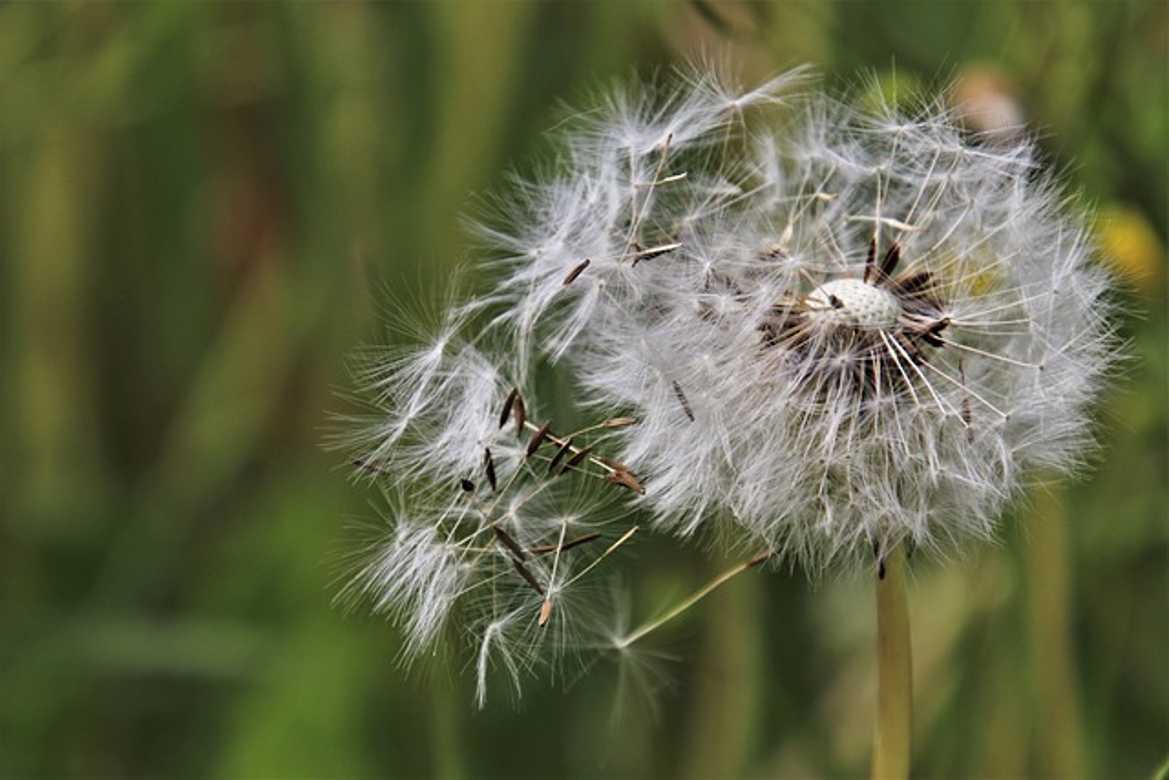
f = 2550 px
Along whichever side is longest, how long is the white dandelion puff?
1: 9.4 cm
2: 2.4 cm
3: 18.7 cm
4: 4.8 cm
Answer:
4
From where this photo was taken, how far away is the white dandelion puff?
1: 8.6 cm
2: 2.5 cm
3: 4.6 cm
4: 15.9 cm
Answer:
4
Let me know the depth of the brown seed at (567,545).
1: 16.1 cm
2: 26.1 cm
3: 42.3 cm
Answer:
1
